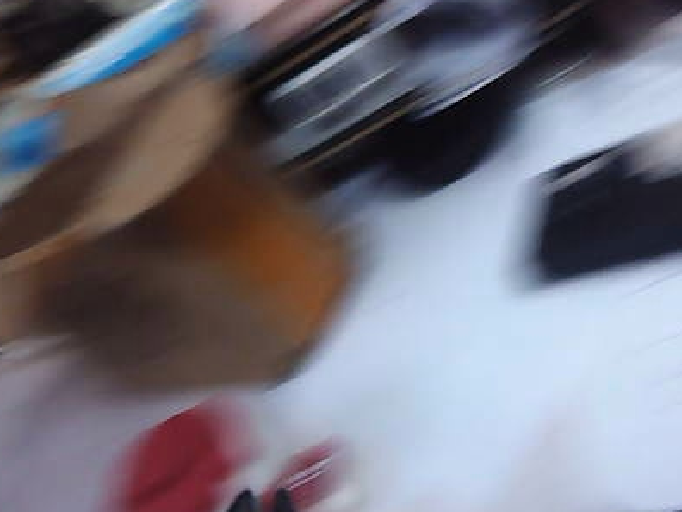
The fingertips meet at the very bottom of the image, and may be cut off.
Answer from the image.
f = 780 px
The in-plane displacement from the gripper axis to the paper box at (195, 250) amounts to 0.068 m left and 0.142 m down.
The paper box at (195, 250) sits 0.294 m from the gripper's fingertips.
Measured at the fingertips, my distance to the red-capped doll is 0.212 m.
